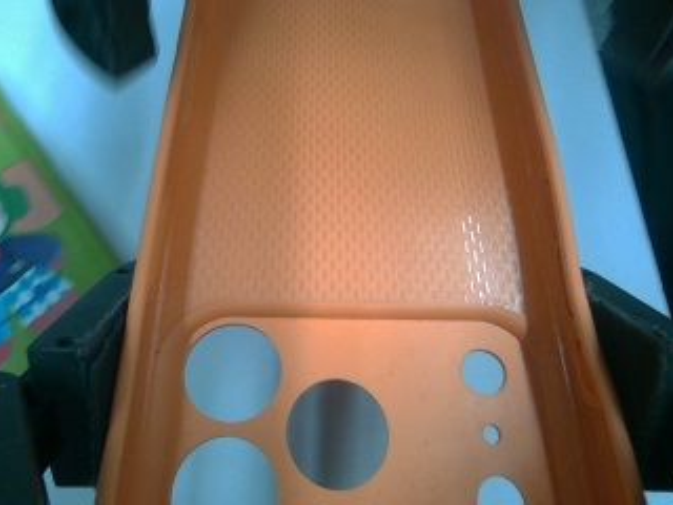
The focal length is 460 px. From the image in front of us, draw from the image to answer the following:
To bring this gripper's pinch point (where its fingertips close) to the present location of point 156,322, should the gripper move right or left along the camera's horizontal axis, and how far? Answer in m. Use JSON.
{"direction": "left", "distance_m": 0.032}

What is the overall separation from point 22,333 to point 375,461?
12.7 centimetres

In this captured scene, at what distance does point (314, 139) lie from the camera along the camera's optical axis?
92 millimetres

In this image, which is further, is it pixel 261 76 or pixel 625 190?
pixel 625 190

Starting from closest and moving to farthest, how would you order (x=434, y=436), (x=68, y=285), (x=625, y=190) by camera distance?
1. (x=434, y=436)
2. (x=68, y=285)
3. (x=625, y=190)

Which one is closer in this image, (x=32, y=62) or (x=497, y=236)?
(x=497, y=236)

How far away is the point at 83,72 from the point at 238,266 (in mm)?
166

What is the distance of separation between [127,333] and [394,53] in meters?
0.081

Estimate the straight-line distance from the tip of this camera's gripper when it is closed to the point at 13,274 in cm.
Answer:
11.5

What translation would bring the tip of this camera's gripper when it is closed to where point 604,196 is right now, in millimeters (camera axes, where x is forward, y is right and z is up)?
(72, 103, 29)

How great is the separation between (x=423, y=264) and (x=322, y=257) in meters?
0.018

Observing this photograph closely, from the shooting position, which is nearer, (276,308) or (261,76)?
(276,308)

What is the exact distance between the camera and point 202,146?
8.9 cm

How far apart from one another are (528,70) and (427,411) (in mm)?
68

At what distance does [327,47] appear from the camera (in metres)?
0.103

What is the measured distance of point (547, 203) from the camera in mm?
83

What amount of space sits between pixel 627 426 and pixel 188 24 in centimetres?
10.7

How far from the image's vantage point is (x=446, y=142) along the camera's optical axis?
94 millimetres

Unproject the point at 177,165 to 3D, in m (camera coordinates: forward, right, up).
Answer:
(0.085, -0.030, 0.017)

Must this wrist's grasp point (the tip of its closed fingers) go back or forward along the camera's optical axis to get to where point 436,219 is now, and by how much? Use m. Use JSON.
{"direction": "back", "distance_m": 0.027}

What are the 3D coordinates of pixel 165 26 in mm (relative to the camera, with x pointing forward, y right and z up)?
(203, -79, 104)

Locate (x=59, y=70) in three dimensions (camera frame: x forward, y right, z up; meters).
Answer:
(0.190, -0.121, 0.080)

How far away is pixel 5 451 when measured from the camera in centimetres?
4.6

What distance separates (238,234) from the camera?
83 millimetres

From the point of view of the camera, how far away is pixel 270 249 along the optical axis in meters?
0.082

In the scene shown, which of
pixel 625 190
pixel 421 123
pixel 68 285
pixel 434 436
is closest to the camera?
pixel 434 436

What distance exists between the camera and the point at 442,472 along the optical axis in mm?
69
